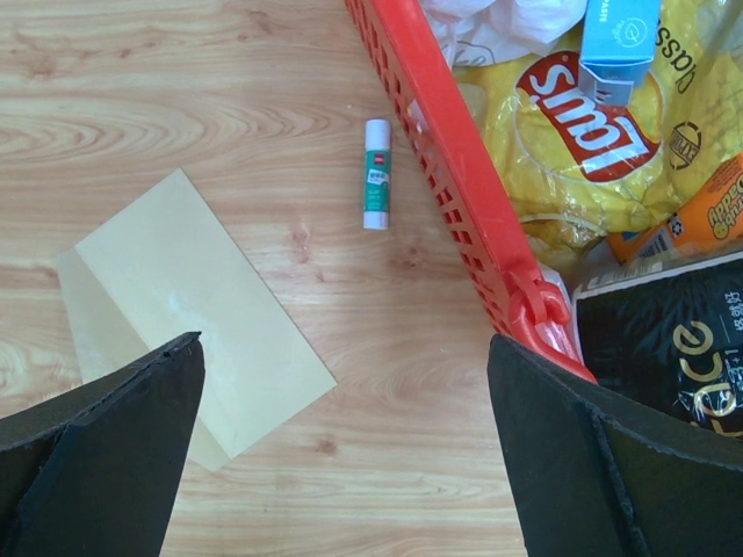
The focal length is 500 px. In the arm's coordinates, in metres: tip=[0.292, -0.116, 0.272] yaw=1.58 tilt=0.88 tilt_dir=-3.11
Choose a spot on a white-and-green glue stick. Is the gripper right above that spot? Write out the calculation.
White-and-green glue stick: at (376, 174)
Spot straight below the gripper: (352, 302)
Offset right in the picture ≈ 0.017 m
Offset up in the picture ≈ 0.100 m
Picture right, in the arm's axes = (cos(yaw), sin(yaw)) = (cos(1.58), sin(1.58)) = (-0.009, 1.000)
Picture up, in the arm's axes = (-sin(yaw), cos(yaw)) = (-1.000, -0.009)
Move = offset right × picture right + offset up × picture up = 0.017 × (-0.009, 1.000) + 0.100 × (-1.000, -0.009) = (-0.100, 0.016) m
Target = tip + move = (0.292, -0.116) + (-0.100, 0.016) = (0.192, -0.100) m
Length of the move = √((-0.100)² + 0.016²) = 0.101 m
Lined up (within 0.02 m)? 0.101 ≥ 0.02, so no
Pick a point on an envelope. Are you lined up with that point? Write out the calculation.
Envelope: at (185, 296)
Spot straight below the gripper: (352, 302)
Offset right in the picture ≈ -0.138 m
Offset up in the picture ≈ 0.002 m
Picture right, in the arm's axes = (cos(yaw), sin(yaw)) = (cos(1.58), sin(1.58)) = (-0.009, 1.000)
Picture up, in the arm's axes = (-sin(yaw), cos(yaw)) = (-1.000, -0.009)
Move = offset right × picture right + offset up × picture up = -0.138 × (-0.009, 1.000) + 0.002 × (-1.000, -0.009) = (-0.001, -0.138) m
Target = tip + move = (0.292, -0.116) + (-0.001, -0.138) = (0.291, -0.254) m
Length of the move = √((-0.001)² + (-0.138)²) = 0.138 m
Lined up (within 0.02 m)? 0.138 ≥ 0.02, so no
